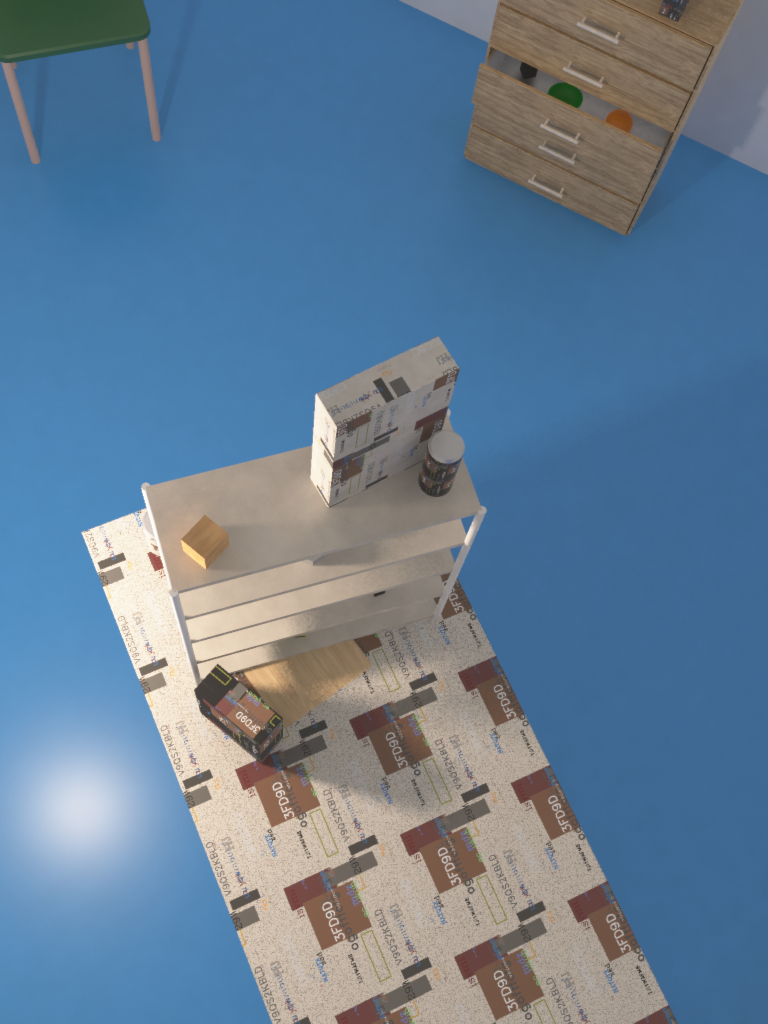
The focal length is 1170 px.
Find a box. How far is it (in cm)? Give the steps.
Position in the image: (380, 420)
Edge pixels: (312, 455), (454, 384)
Size in the image = sqrt((454 - 312)^2 + (455 - 384)^2) = 159 px
True size ≈ 23.2 cm
Depth = focal length * true size / size in the image = 1170 * 23.2 / 159 = 170.7 cm
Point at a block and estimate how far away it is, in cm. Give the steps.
Position in the image: (205, 541)
Edge pixels: (191, 557), (219, 526)
Size in the image = sqrt((219 - 191)^2 + (557 - 526)^2) = 42 px
True size ≈ 6.1 cm
Depth = focal length * true size / size in the image = 1170 * 6.1 / 42 = 169.9 cm
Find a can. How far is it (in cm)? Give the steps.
Position in the image: (441, 463)
Edge pixels: (424, 458), (457, 468)
Size in the image = sqrt((457 - 424)^2 + (468 - 458)^2) = 34 px
True size ≈ 4.9 cm
Depth = focal length * true size / size in the image = 1170 * 4.9 / 34 = 168.6 cm
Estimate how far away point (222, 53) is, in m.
3.841
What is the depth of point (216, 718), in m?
2.094
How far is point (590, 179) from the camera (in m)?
3.557
